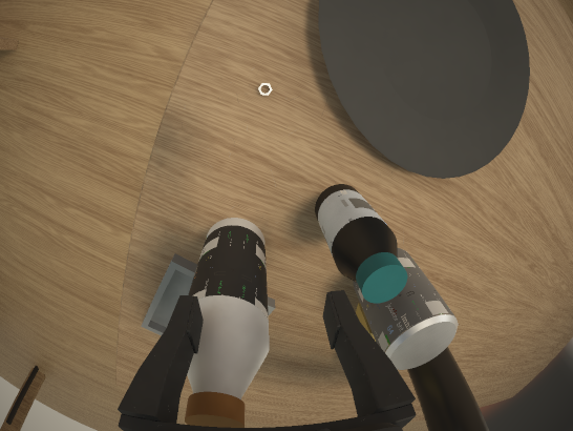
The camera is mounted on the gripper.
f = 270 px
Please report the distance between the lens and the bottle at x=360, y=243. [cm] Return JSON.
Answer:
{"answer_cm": 16.5}
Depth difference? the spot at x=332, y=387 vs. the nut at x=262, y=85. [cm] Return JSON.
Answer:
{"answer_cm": 21.1}
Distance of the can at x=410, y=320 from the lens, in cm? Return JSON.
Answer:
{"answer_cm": 18.8}
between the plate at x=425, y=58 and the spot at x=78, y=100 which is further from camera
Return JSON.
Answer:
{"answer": "spot at x=78, y=100"}
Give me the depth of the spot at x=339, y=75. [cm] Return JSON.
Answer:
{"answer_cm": 18.1}
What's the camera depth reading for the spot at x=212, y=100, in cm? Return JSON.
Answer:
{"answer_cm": 19.7}
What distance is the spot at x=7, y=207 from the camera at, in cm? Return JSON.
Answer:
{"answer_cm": 85.9}
